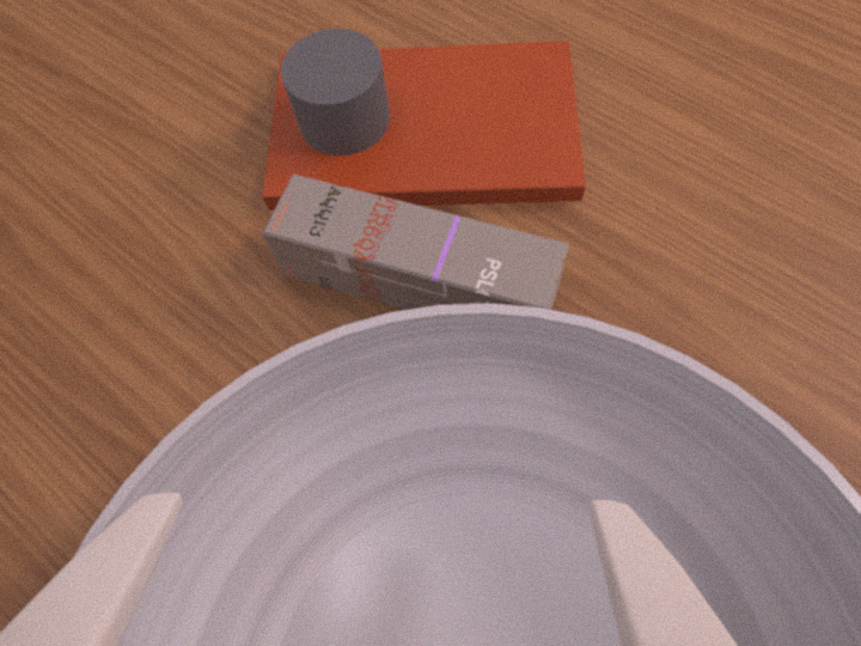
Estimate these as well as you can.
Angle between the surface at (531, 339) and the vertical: 10°
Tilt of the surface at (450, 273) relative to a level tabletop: 0°
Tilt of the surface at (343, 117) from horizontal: 90°
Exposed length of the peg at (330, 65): 2.6 cm
